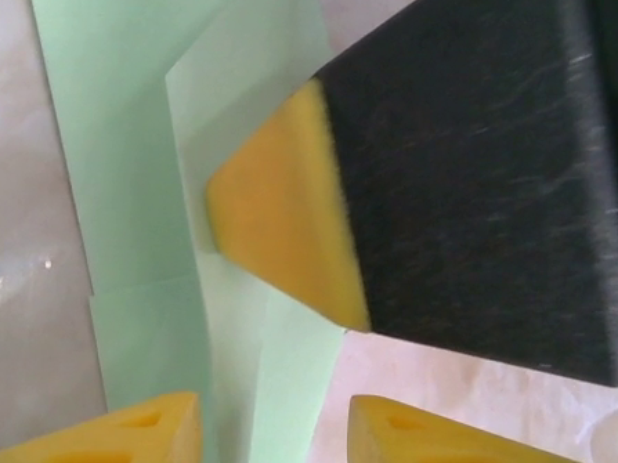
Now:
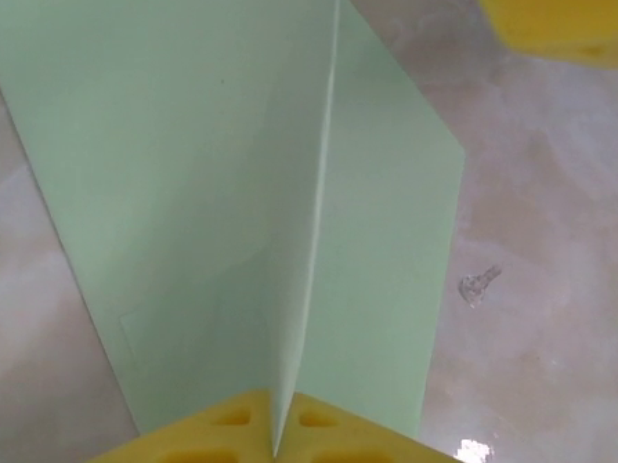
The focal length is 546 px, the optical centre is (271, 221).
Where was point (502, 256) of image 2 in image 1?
hidden
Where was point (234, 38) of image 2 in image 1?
[180, 65]
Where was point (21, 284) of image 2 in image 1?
out of view
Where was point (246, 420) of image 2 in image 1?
on the gripper
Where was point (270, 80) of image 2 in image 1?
[205, 117]
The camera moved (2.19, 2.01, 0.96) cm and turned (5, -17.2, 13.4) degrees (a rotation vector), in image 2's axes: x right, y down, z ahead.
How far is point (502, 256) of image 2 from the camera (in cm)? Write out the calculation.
Same point in image 1: hidden, so can't triangulate
Depth ≈ 13.6 cm
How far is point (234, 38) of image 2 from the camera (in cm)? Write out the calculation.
Same point in image 1: (180, 65)
Lens distortion: small
Corrected for the turn = (180, 65) rotated by (-5, 17.2, -13.4) degrees = (317, 122)
Disparity in y = 122 - 38 = 84 px
Pixels from centre = 122 - 221 = -99 px
Depth = (focal length × move down - pixels from centre × move ahead) / disparity = (546 × 2.01 - (-99) × 0.96) / 84 = (1097.46 - (-95.04)) / 84 = 1192.5 / 84 = 14.2 cm
